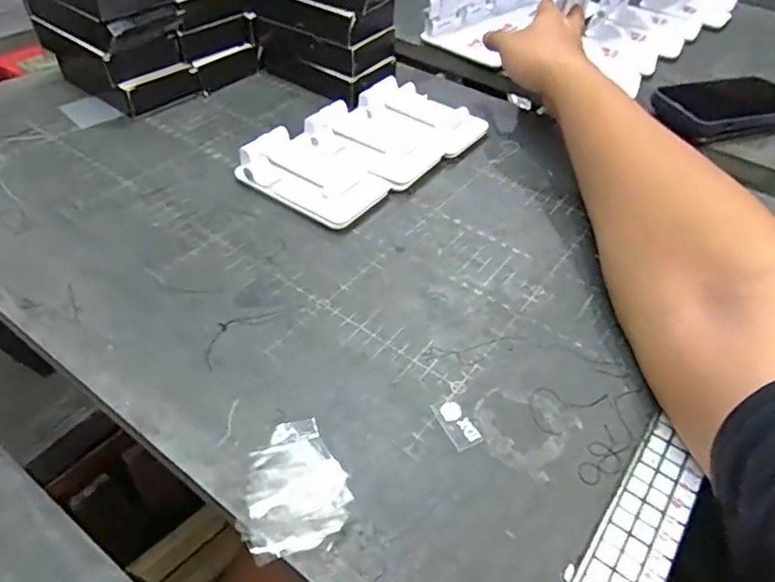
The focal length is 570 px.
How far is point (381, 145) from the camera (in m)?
0.458
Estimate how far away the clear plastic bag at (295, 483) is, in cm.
26.6
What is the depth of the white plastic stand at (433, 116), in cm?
50.5
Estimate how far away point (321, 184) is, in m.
0.420
